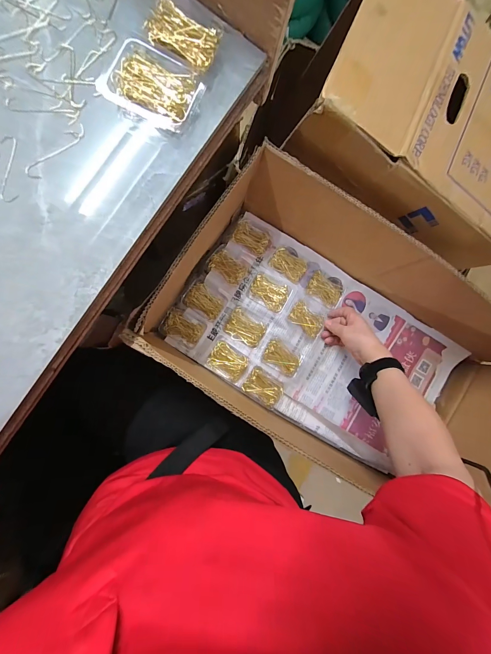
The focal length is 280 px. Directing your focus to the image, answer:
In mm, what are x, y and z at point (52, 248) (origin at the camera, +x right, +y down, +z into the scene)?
(-188, -77, 277)

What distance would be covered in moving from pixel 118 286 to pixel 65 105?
18.7 centimetres

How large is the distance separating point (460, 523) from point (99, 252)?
409 millimetres

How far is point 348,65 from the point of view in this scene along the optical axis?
0.41m

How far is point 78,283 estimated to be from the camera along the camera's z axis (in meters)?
0.28

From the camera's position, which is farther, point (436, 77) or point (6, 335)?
point (436, 77)

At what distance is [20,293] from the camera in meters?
0.27

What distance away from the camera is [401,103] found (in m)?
0.44

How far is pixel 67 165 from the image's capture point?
0.933ft

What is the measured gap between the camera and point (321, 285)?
0.57 metres

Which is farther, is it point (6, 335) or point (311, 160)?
point (311, 160)

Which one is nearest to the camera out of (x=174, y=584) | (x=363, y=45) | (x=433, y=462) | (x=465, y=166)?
(x=174, y=584)

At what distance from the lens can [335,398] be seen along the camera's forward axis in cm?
57.8

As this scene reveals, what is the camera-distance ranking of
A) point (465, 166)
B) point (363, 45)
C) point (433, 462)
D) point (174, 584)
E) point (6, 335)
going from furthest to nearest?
point (465, 166) > point (363, 45) > point (433, 462) > point (6, 335) > point (174, 584)

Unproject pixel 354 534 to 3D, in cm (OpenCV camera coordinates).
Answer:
(8.3, 15.8, 21.5)

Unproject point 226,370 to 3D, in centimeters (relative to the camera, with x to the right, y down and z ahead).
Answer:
(-3.6, 8.4, 54.2)

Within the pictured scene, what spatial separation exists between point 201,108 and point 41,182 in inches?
7.19

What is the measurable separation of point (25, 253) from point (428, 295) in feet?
1.90

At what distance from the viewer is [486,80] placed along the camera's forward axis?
487mm

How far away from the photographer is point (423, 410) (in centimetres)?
36.9

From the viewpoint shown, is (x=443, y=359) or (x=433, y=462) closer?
(x=433, y=462)

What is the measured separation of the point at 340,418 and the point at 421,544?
0.38 m

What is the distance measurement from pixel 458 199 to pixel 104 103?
53.3 centimetres
